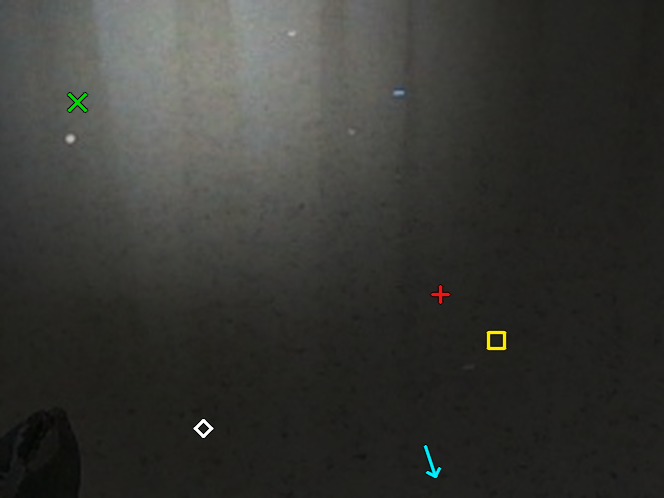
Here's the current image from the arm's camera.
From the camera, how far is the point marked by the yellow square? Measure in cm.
36.5
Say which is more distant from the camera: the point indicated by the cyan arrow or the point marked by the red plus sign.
point marked by the red plus sign
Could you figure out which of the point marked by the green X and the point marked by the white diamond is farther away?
point marked by the green X
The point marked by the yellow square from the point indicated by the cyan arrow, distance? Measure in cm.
7.2
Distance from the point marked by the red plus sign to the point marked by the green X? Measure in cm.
26.5
